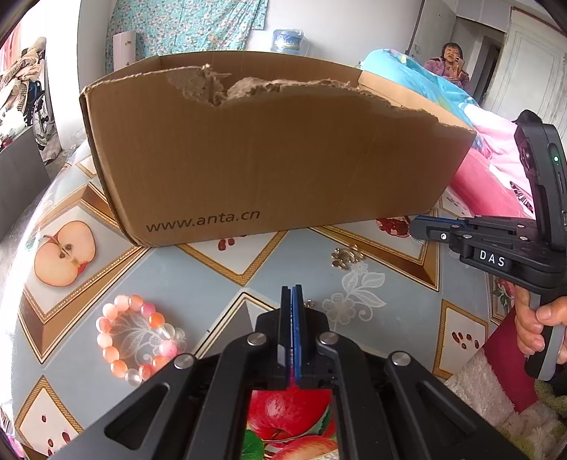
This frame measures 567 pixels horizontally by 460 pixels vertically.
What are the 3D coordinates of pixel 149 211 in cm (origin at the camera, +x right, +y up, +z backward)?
(-8.0, 1.2, -12.0)

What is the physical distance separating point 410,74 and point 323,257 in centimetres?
54.9

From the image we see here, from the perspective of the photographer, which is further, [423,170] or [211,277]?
[423,170]

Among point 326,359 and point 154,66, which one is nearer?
point 326,359

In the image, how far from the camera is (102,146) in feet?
0.263

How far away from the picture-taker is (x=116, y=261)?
130 millimetres

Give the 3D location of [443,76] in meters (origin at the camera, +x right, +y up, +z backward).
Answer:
(1.208, 1.198, -1.142)

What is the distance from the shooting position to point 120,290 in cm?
11.7

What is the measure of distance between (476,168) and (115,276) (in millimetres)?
541

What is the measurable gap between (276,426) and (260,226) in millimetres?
127

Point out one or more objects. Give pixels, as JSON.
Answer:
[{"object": "chair", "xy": [32, 91]}, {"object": "bed", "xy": [485, 151]}, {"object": "fruit-patterned tablecloth", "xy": [62, 248]}, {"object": "floral curtain", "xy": [189, 16]}]

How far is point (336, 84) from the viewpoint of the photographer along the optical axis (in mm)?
96

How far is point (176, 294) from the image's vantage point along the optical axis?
0.125 m

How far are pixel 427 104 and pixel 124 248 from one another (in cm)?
32.8

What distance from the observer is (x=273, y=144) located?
11.4cm

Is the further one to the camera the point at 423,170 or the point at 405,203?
the point at 405,203

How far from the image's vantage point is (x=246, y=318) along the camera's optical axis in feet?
0.404

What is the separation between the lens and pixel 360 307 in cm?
13.8
